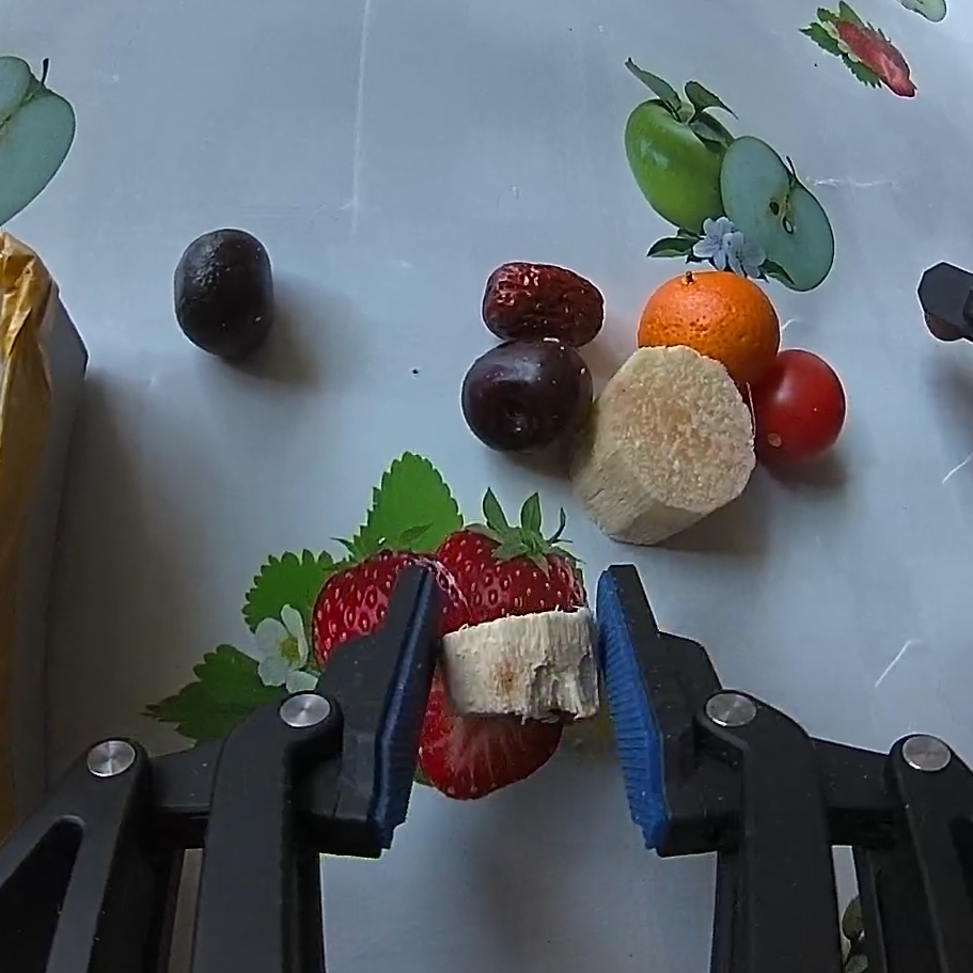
**Question:** the brown round fruit located at (527, 392), width
In meters, please.
**Answer:** 0.027m.

